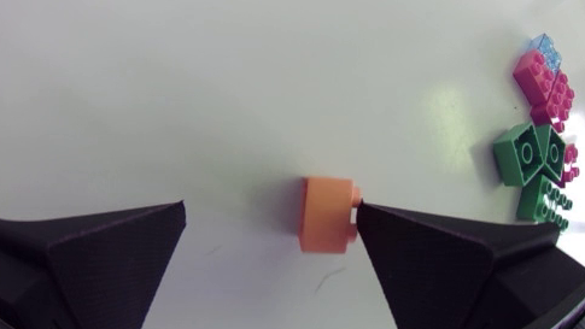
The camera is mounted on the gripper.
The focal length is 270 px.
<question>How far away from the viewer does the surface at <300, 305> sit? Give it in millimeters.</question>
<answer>137 millimeters.</answer>
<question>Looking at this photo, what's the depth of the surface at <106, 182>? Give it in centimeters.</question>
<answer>Close to 13.2 centimeters.</answer>
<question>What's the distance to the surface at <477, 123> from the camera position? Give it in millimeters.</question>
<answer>About 149 millimeters from the camera.</answer>
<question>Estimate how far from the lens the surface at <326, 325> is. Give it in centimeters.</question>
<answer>Looks like 13.8 centimeters.</answer>
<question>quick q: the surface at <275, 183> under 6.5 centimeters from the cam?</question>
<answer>no</answer>
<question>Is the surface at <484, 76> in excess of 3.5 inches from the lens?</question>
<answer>yes</answer>
